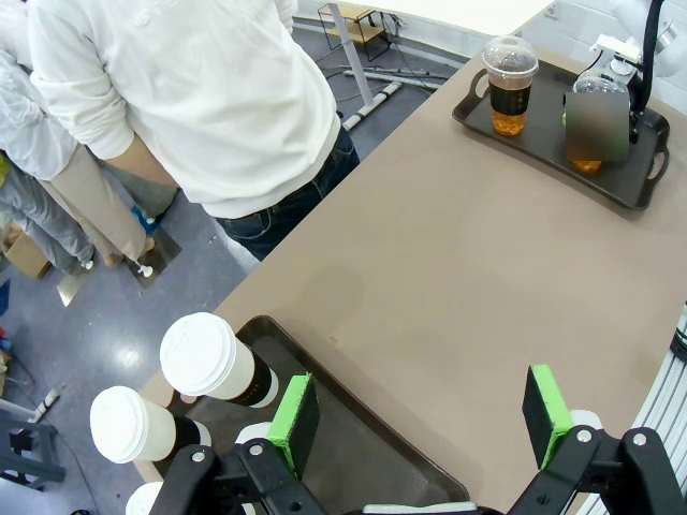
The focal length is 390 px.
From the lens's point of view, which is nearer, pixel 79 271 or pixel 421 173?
pixel 421 173

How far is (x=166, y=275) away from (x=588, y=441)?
6.650 feet

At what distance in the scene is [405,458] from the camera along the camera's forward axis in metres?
0.435

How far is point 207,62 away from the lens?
1.590 ft

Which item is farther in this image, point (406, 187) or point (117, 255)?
point (117, 255)

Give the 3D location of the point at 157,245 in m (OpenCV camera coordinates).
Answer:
(-1.026, -0.099, 1.979)

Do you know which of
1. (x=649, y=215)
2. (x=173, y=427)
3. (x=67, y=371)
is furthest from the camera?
(x=67, y=371)

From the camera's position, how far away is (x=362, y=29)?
2.374 metres

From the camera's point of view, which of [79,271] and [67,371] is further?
[79,271]

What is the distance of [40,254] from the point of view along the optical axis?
207.8cm

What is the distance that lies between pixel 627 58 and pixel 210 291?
1.745 m

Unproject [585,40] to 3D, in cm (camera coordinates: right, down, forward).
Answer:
(117.5, -108.3, 140.2)

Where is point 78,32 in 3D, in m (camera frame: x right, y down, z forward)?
(-0.346, -0.301, 0.357)

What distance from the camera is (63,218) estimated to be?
181.1 cm

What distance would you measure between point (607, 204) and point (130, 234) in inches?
77.31

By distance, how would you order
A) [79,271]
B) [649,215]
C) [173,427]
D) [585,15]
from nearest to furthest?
[173,427] < [649,215] < [585,15] < [79,271]

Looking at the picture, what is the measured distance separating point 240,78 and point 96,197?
4.617 feet

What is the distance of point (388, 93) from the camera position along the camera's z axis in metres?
2.137

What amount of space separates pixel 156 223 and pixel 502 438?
2.128m

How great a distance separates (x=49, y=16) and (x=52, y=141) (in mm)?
1220

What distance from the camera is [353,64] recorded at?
190.3 centimetres

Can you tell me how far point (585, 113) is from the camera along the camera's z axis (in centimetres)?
47.7

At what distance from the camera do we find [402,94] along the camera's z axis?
215.5cm
